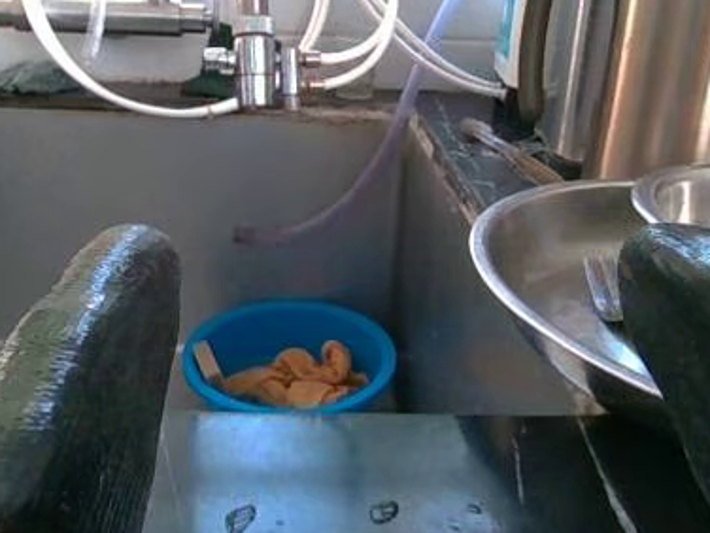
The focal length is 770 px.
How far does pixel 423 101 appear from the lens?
1.940 feet

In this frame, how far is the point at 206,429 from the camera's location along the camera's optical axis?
0.197 metres

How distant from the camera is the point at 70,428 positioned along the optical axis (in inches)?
2.43

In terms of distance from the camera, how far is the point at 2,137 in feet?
1.907

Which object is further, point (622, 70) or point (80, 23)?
point (80, 23)

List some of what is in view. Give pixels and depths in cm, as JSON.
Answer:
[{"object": "blue bowl", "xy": [289, 356], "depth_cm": 62.8}]

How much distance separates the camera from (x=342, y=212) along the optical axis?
2.045 ft

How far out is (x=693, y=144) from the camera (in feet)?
1.166

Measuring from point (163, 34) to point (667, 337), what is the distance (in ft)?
1.804

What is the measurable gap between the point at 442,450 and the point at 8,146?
508 millimetres

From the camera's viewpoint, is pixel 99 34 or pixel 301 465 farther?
pixel 99 34

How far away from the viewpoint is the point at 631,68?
0.358 meters

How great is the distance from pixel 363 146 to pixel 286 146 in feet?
0.202

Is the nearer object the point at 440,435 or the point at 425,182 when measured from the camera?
the point at 440,435

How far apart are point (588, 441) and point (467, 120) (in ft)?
1.153

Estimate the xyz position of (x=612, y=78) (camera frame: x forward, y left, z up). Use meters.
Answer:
(0.368, -0.124, 0.092)

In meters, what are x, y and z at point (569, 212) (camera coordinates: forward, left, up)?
(0.312, -0.086, 0.022)

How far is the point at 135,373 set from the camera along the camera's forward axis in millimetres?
78
